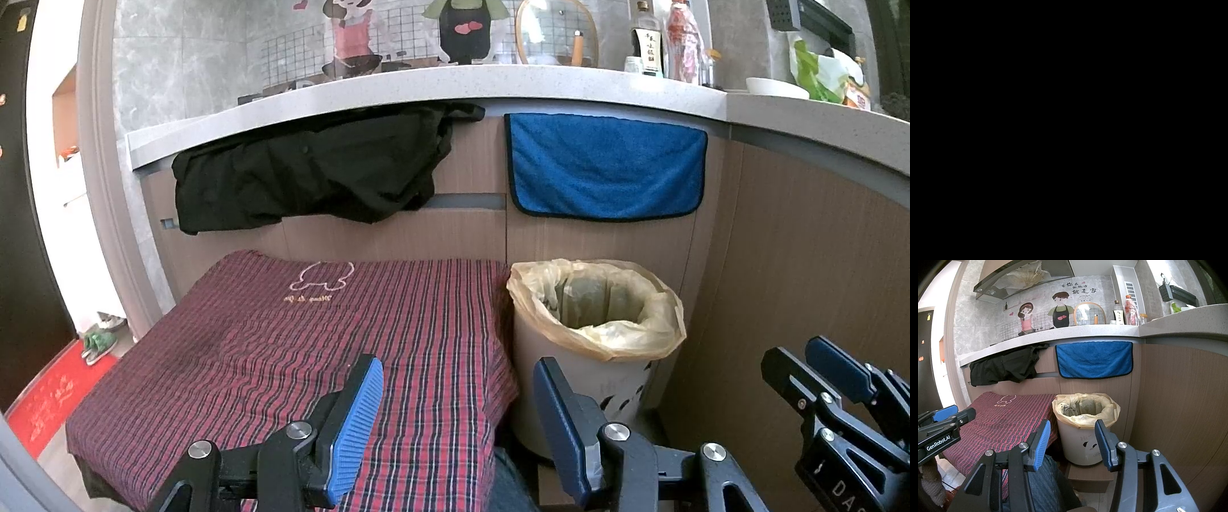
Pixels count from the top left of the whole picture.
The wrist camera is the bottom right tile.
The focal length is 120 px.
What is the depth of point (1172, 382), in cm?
26.0
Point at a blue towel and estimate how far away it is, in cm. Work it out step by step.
Pixel: (1094, 361)
Opposite edges: (1093, 341), (1094, 379)
Span in pixels = sqrt((1094 - 1093)^2 + (379 - 341)^2) = 38 px
Actual span: about 17.4 cm
Distance from the camera = focal length * actual span / span in pixels = 120 * 17.4 / 38 = 54.9 cm
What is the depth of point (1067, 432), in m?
0.42
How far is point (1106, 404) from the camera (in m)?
0.47
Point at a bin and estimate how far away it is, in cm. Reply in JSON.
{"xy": [1082, 440], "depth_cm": 41.2}
